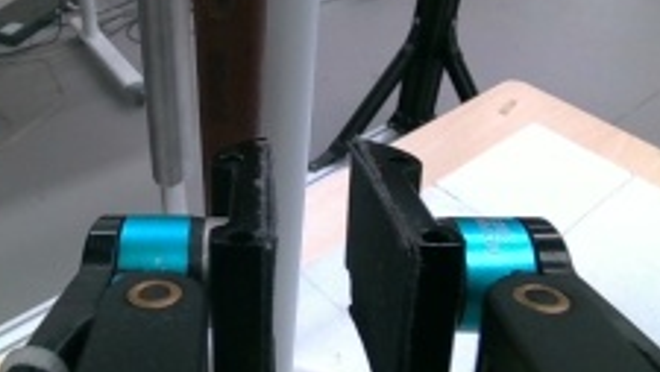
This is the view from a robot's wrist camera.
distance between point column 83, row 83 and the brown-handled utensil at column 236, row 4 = 191.9 centimeters
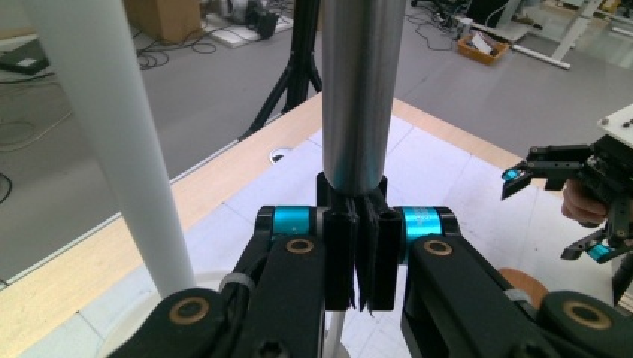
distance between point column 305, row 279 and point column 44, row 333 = 39.6 centimeters
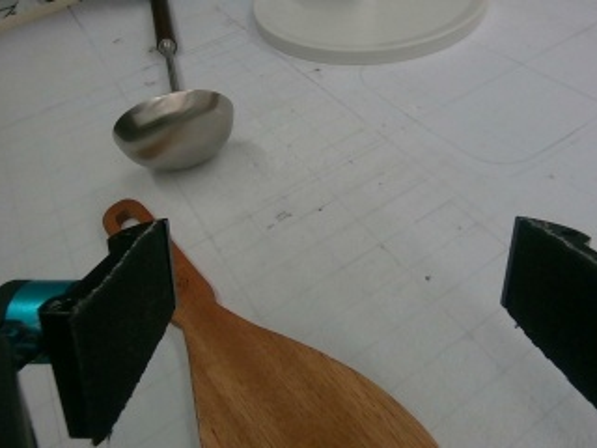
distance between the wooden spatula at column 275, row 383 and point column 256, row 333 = 2.4 centimeters
